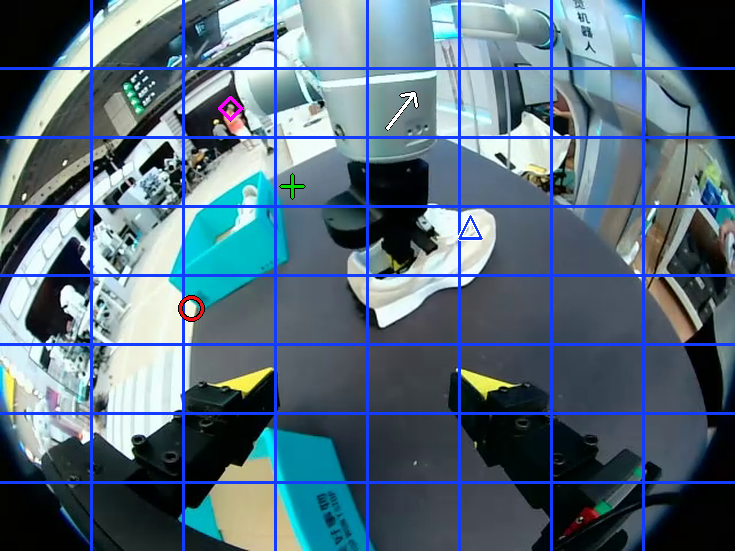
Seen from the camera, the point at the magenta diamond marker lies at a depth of 4686 mm.
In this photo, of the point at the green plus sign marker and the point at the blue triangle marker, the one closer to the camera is the point at the blue triangle marker.
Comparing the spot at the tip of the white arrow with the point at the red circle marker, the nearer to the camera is the spot at the tip of the white arrow.
